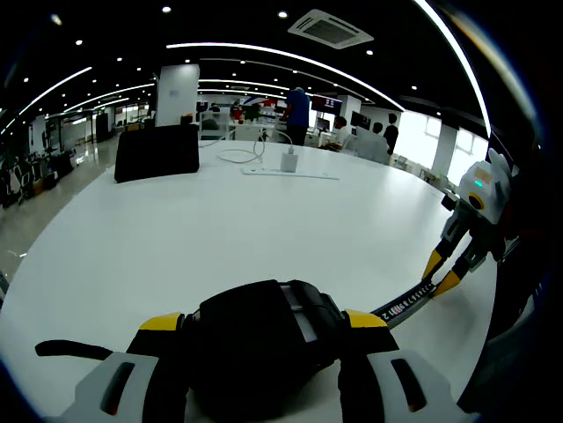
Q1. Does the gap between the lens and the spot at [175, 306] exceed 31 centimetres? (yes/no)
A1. No.

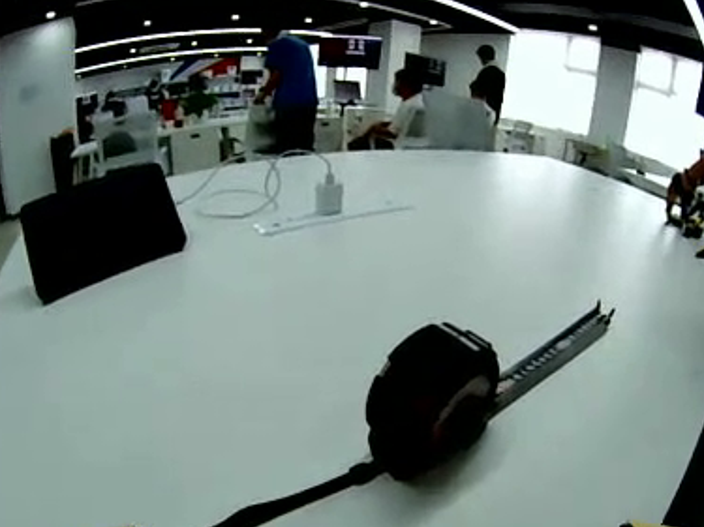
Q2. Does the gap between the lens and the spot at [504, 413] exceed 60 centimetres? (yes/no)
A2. No.

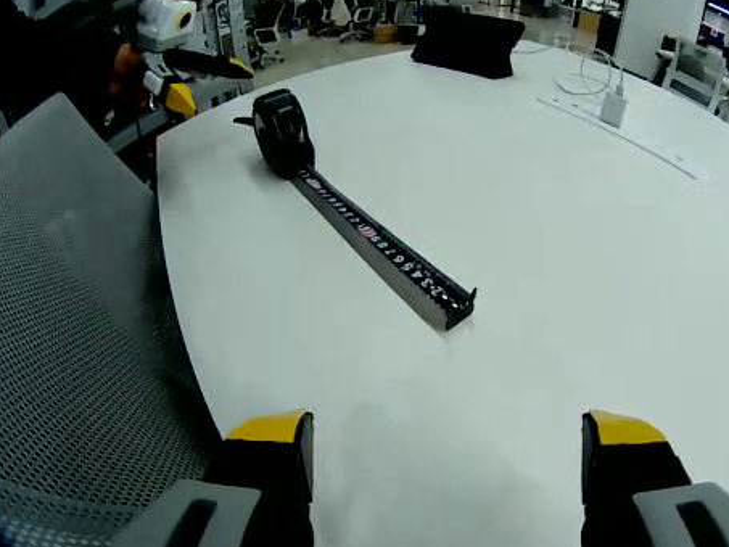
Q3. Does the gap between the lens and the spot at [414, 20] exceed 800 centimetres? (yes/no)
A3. No.

